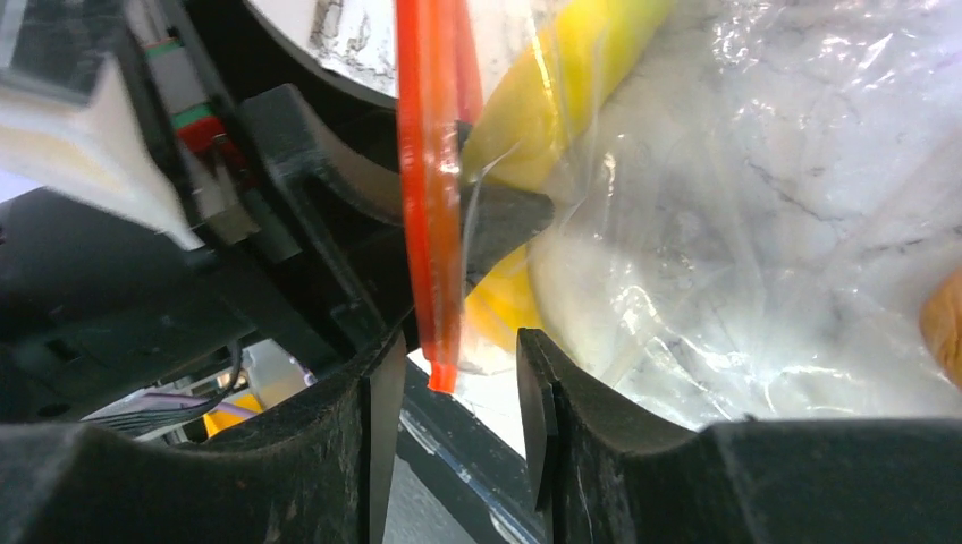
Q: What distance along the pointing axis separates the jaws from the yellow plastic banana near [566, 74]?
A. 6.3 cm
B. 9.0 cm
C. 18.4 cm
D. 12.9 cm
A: A. 6.3 cm
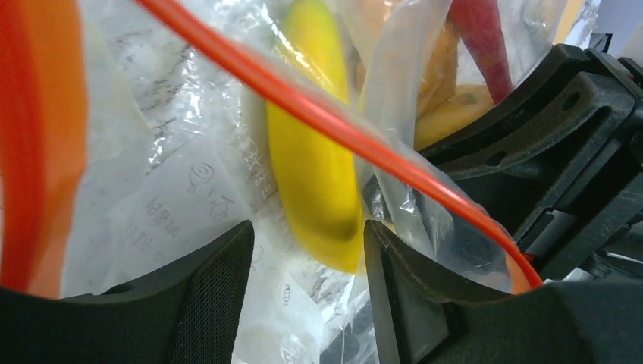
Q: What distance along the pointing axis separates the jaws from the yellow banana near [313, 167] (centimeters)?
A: 1.2 cm
